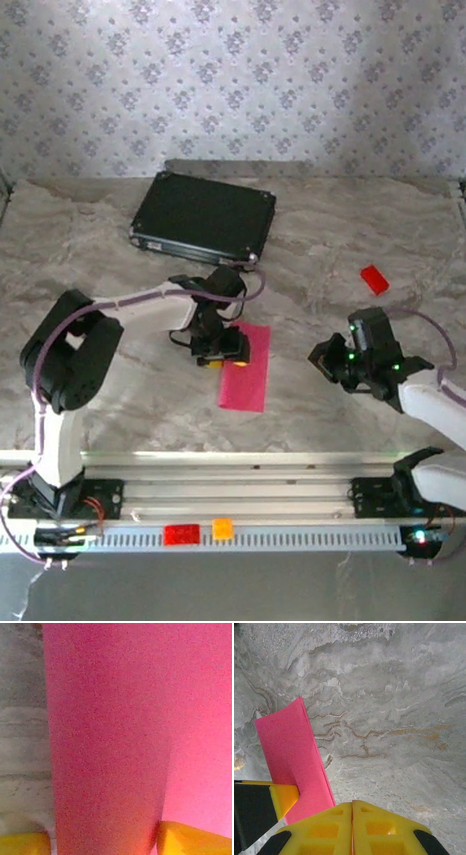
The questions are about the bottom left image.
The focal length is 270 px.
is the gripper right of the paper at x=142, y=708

No.

